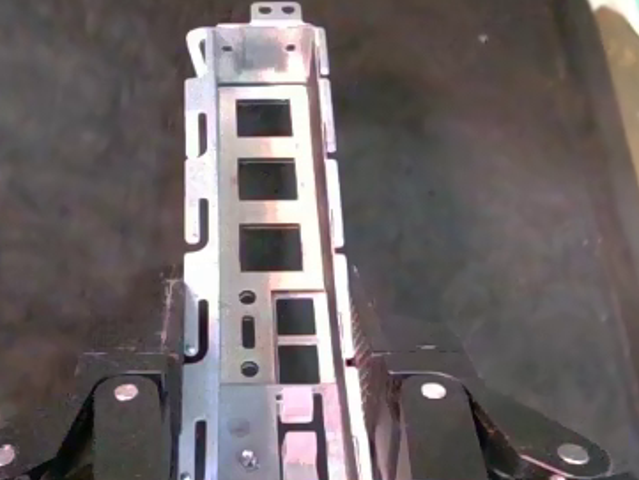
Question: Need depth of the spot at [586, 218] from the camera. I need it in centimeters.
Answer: 30.3

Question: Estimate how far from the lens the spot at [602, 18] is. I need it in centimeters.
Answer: 36.3

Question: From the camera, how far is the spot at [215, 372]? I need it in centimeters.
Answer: 14.4

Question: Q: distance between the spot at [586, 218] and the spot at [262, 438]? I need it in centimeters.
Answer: 20.1

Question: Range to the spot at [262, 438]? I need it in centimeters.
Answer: 14.0

